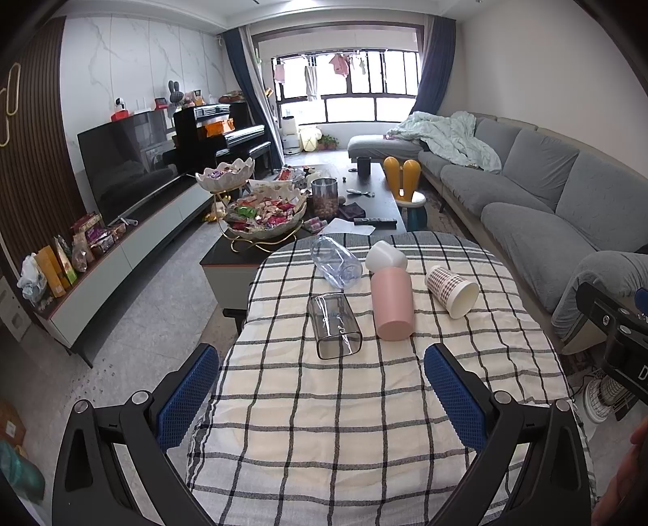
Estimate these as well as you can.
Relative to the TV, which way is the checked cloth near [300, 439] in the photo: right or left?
right

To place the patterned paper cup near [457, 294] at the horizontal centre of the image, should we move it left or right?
left

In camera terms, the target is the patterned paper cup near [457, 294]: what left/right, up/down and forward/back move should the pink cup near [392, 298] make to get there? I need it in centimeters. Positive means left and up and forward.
-11.3, +0.4, -1.0

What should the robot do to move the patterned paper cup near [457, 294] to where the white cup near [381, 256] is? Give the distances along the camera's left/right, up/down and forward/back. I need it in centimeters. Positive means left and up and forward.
+10.8, +6.7, +10.5

